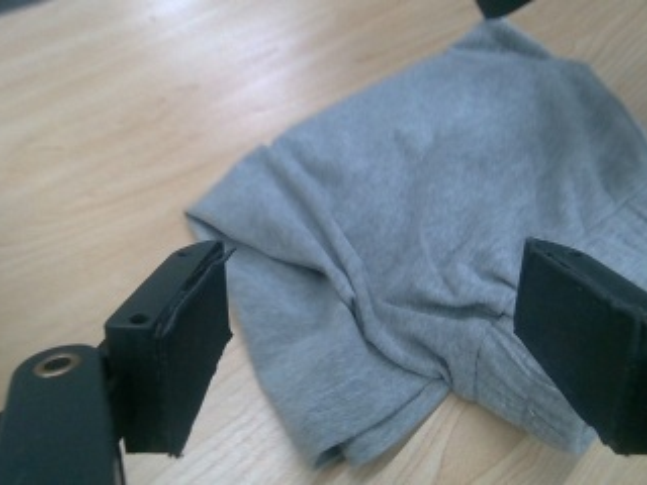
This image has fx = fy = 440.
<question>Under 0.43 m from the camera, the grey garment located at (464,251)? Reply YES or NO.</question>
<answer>YES.</answer>
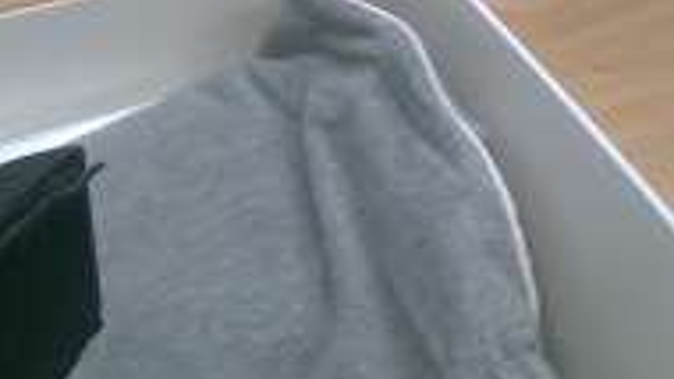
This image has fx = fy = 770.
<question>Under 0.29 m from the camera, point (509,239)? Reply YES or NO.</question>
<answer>YES.</answer>
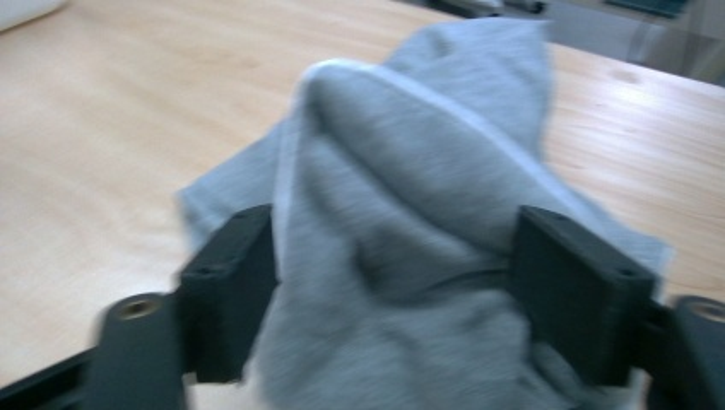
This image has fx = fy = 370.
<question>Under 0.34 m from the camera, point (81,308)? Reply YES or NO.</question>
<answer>YES.</answer>
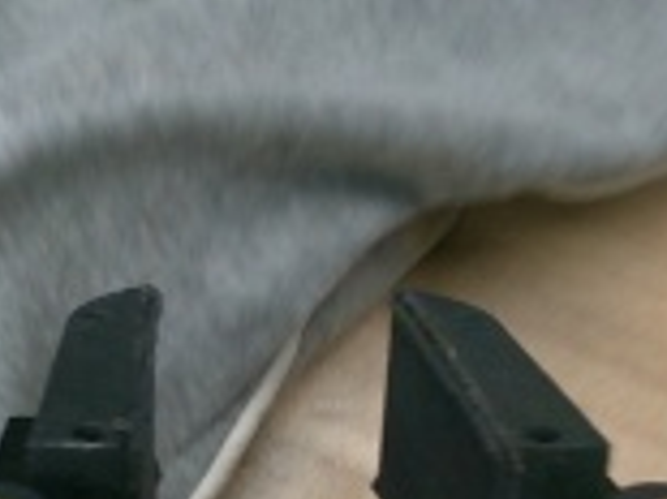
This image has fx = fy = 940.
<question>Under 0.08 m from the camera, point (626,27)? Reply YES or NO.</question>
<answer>NO.</answer>
